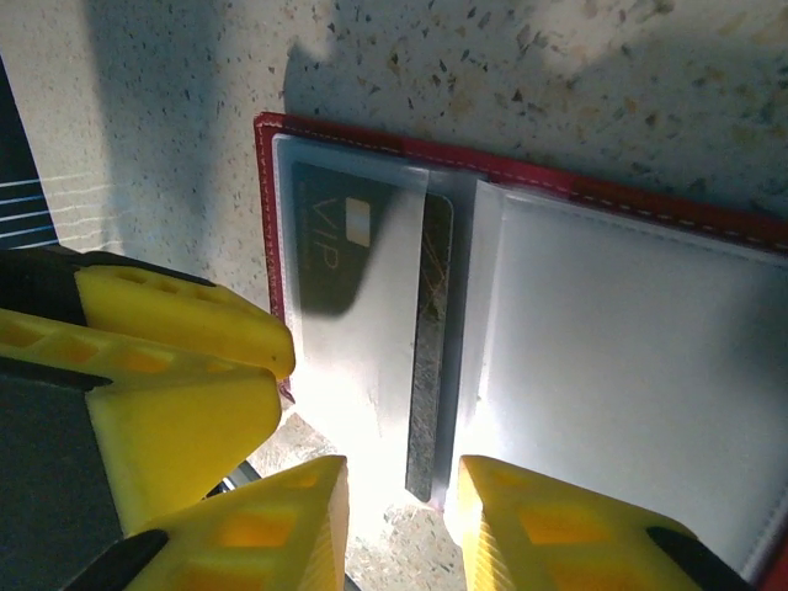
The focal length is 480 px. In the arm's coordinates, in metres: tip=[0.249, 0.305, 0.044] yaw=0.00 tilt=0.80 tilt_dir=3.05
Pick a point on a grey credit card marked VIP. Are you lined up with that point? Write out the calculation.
Grey credit card marked VIP: pixel (339, 240)
Spot straight below the gripper: (481, 422)
Gap right in the picture: about -0.045 m
Gap up in the picture: about 0.035 m
Picture right, in the arm's axes = (cos(yaw), sin(yaw)) = (cos(0.00), sin(0.00)) = (1.000, 0.000)
Picture up, in the arm's axes = (-sin(yaw), cos(yaw)) = (0.000, 1.000)
Move = gap right * picture right + gap up * picture up = -0.045 * (1.000, 0.000) + 0.035 * (0.000, 1.000) = (-0.045, 0.035) m
New position = tip + move = (0.249, 0.305) + (-0.045, 0.035) = (0.204, 0.340) m
Distance to move = sqrt((-0.045)^2 + 0.035^2) = 0.057 m
Lined up (within 0.02 m)? 0.057 >= 0.02, so no
